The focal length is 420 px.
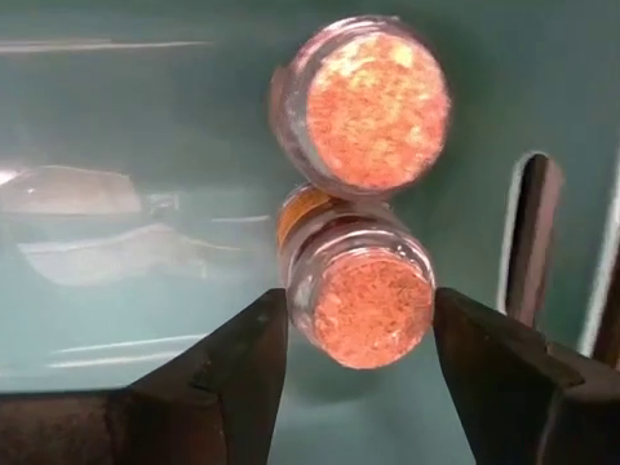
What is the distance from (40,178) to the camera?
0.139 m

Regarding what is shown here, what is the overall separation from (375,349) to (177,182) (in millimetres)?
88

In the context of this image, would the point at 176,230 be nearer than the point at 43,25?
No

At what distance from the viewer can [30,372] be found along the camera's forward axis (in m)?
0.163

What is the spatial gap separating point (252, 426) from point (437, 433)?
0.163 metres

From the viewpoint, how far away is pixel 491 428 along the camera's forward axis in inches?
2.98

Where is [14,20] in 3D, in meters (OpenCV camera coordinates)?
(-0.084, -0.061, 0.122)

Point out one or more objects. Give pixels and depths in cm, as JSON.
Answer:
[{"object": "cork-topped jar", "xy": [358, 296], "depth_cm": 9.4}, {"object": "teal bin", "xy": [60, 154], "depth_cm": 13.7}]

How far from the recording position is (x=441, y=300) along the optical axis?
10.0 centimetres

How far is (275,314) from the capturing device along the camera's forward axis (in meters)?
0.088

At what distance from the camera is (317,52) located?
3.19 inches

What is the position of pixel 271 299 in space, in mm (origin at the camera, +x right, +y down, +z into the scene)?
(-9, 15, 97)

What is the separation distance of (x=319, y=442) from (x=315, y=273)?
0.135m

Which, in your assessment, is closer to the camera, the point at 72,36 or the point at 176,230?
the point at 72,36

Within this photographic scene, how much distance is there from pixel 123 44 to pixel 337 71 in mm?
82

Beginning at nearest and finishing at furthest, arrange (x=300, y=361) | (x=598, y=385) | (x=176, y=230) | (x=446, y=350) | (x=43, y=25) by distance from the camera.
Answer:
(x=598, y=385), (x=446, y=350), (x=43, y=25), (x=176, y=230), (x=300, y=361)

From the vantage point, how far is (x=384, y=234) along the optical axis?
3.86 inches

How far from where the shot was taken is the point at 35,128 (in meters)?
0.134
